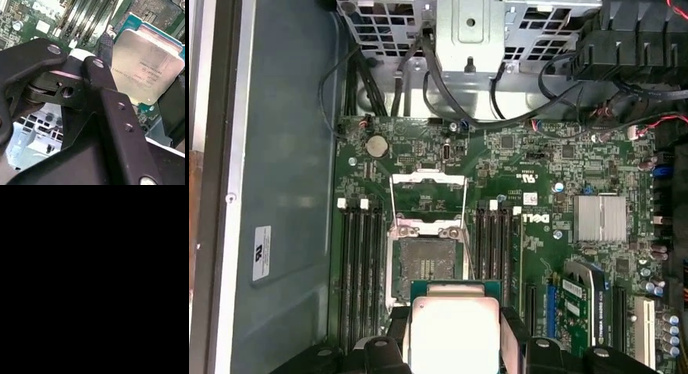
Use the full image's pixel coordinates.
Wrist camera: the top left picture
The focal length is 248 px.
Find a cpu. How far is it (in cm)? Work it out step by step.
Location: (147, 65)
Edges: (112, 46), (172, 82)
Size in the image = sqrt((172 - 112)^2 + (82 - 46)^2) = 70 px
Real size ≈ 4.2 cm
Distance = focal length * real size / size in the image = 248 * 4.2 / 70 = 14.9 cm
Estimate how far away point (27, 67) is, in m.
0.086
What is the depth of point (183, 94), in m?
0.137
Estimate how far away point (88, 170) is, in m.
0.066
